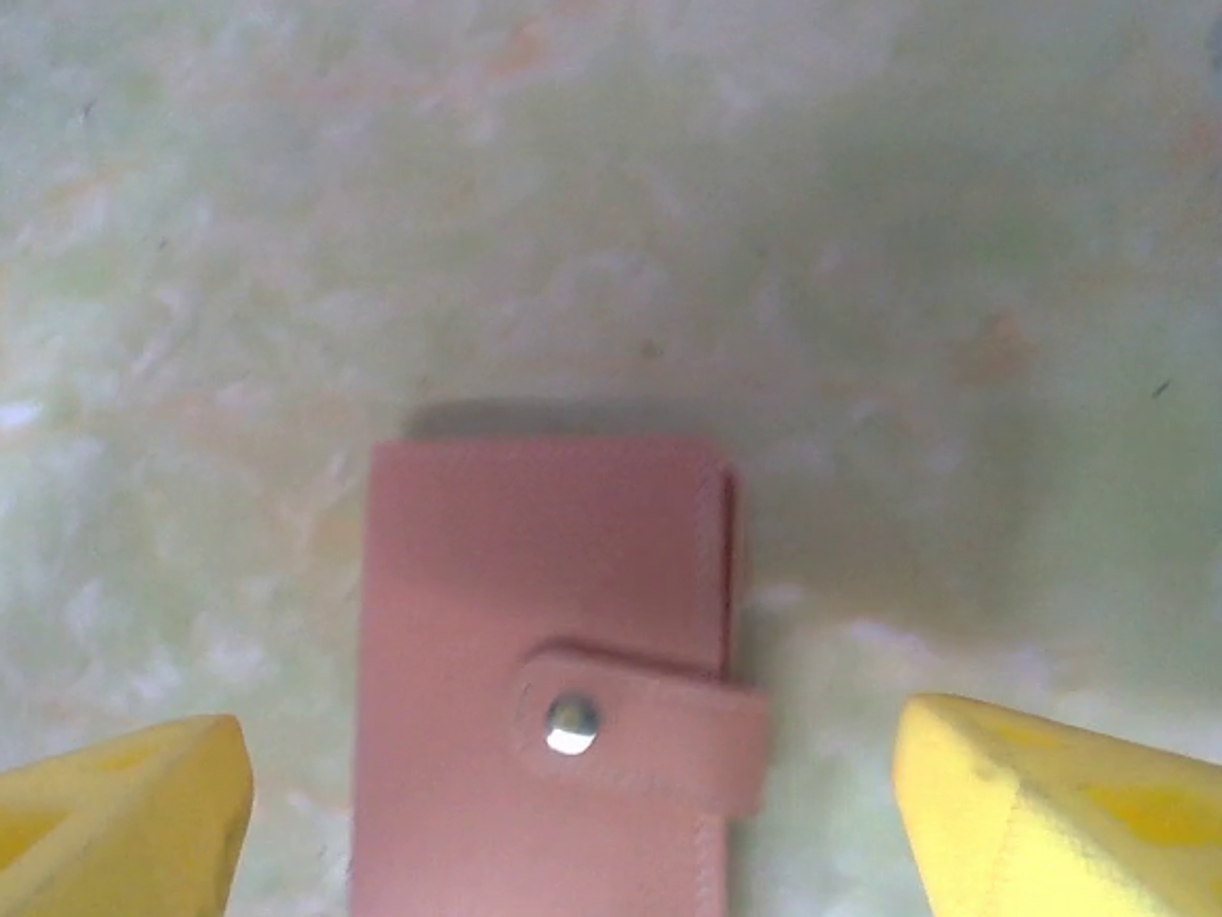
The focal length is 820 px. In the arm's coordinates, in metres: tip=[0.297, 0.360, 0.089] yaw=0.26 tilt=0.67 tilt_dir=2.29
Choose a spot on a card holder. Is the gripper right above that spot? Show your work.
Card holder: pixel (544, 686)
Where the gripper would land: (674, 673)
Offset right in the image ≈ -0.024 m
Offset up in the image ≈ -0.003 m
Image right, in the arm's axes = (cos(yaw), sin(yaw)) = (cos(0.26), sin(0.26)) = (0.966, 0.257)
Image up, in the arm's axes = (-sin(yaw), cos(yaw)) = (-0.257, 0.966)
Move = offset right · image right + offset up · image up = -0.024 · (0.966, 0.257) + (-0.003) · (-0.257, 0.966) = (-0.022, -0.009) m
Target = tip + move = (0.297, 0.360) + (-0.022, -0.009) = (0.275, 0.351) m
Distance to move = √((-0.022)² + (-0.009)²) = 0.024 m
Lined up (within 0.02 m)? 0.024 ≥ 0.02, so no
